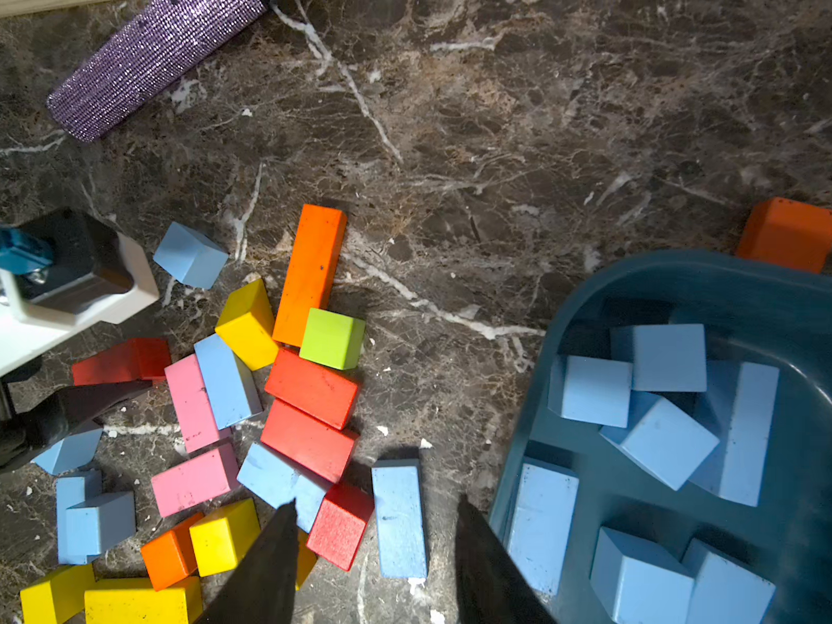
Relative to the gripper in the camera image, which side does the red-orange block located at (166,553) occupy, left or right?
left

Seen from the camera, does reaching the red-orange block located at (166,553) from its right put the hand between the orange block located at (323,221) and the red-orange block located at (166,553)?
yes

To widen the gap between the blue block located at (666,349) and the orange block located at (323,221) by moving only the blue block located at (666,349), should it be shoved left or right in the image?
right

